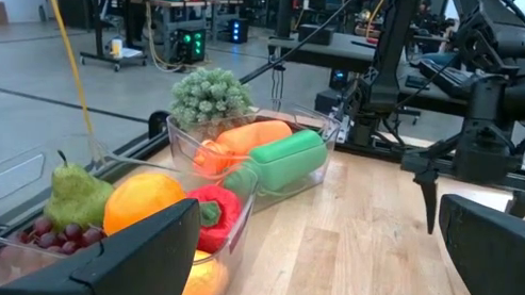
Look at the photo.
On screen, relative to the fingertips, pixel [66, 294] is lower.
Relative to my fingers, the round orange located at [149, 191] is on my left.
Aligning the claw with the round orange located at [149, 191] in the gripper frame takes 131 millimetres left and 84 millimetres down.
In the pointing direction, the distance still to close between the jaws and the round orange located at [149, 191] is 175 millimetres.
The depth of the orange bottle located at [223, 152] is 541 millimetres.
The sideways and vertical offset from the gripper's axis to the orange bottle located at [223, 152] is 111 millimetres left and 137 millimetres down.
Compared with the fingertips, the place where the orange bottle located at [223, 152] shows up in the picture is higher.
